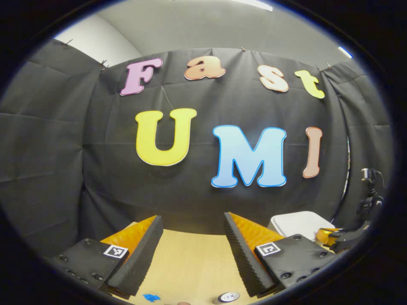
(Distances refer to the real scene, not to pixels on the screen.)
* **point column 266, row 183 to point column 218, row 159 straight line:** 24.5 cm
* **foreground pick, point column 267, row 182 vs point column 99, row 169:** point column 267, row 182
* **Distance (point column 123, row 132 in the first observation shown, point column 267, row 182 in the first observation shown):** 80.3 cm
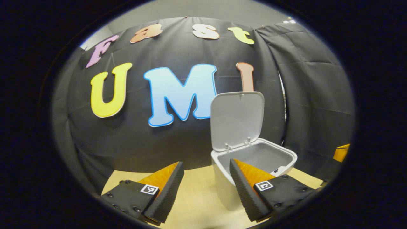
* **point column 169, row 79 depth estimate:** 48.7 cm
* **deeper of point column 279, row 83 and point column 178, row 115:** point column 279, row 83
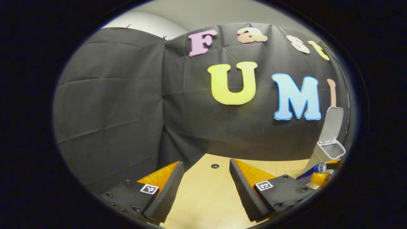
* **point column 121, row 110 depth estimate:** 59.1 cm
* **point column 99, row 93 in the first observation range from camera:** 71.4 cm
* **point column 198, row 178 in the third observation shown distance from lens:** 54.5 cm
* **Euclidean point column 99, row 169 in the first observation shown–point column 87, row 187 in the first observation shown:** 22.4 cm
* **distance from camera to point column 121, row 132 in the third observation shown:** 57.9 cm
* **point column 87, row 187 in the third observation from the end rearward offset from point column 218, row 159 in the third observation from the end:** 9.3 cm
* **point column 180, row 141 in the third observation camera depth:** 94.4 cm
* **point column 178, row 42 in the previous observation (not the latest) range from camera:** 48.0 cm
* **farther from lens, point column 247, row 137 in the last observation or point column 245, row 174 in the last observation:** point column 247, row 137 in the last observation
